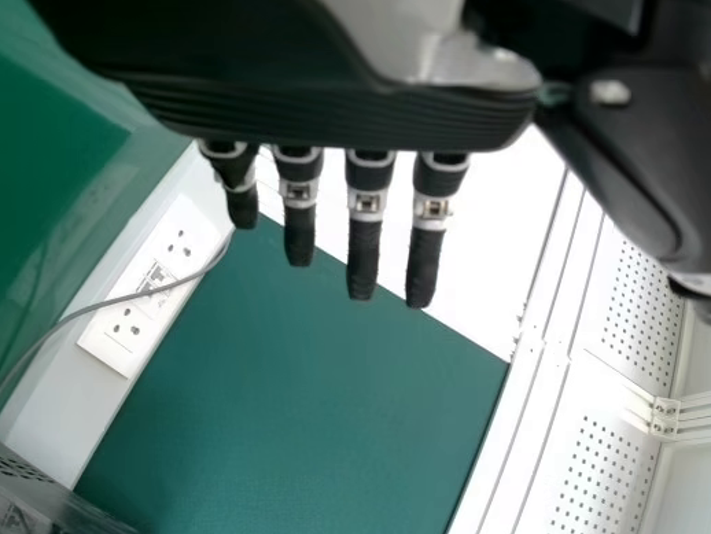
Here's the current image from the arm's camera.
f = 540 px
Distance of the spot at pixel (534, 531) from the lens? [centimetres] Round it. 56 cm
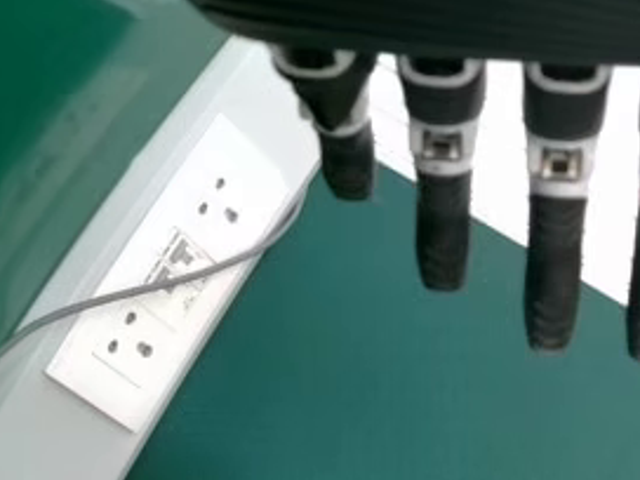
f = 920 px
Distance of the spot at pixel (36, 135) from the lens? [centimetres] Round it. 43 cm
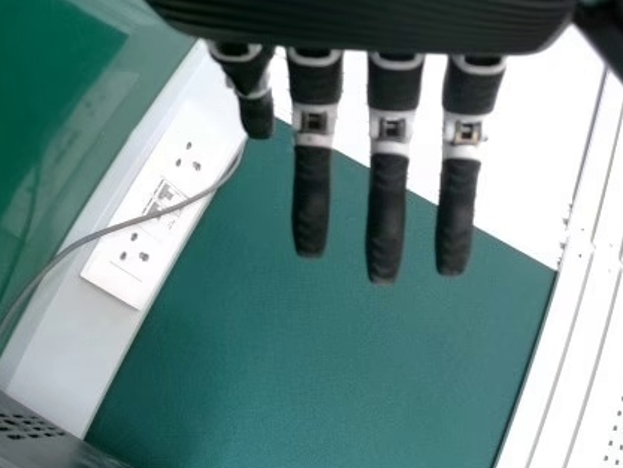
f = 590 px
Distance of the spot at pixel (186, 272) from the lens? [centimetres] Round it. 52 cm
